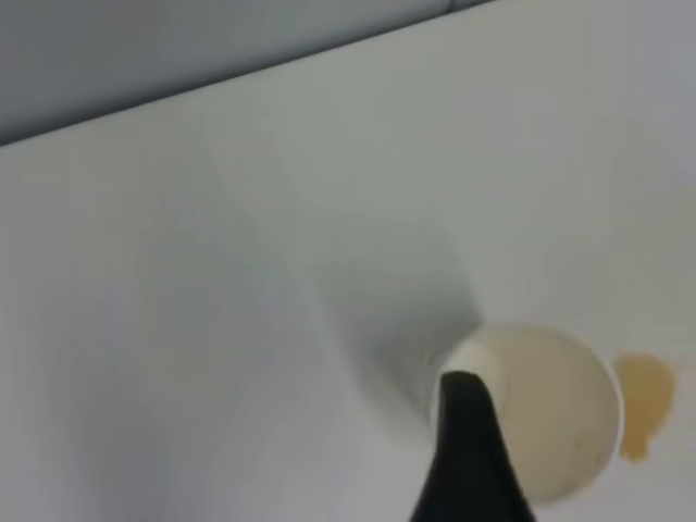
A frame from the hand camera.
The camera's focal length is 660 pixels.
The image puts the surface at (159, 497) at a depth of 39.2 centimetres.
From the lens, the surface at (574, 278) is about 44.5 centimetres away.
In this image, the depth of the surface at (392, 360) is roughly 41.8 centimetres.
